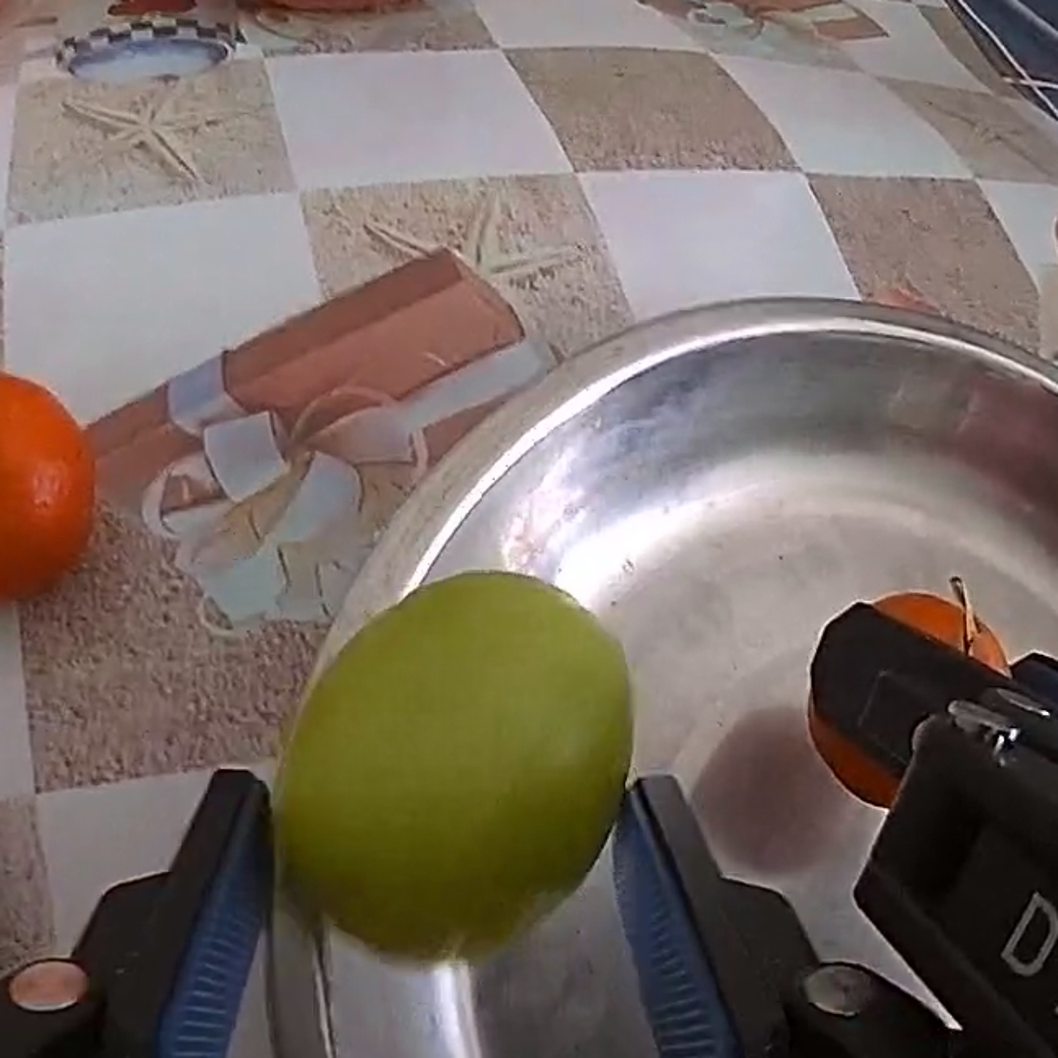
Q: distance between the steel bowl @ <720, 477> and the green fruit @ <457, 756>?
About 11.3 centimetres.
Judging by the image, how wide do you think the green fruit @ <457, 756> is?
About 3.6 centimetres.
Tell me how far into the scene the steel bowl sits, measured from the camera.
About 19.1 centimetres.
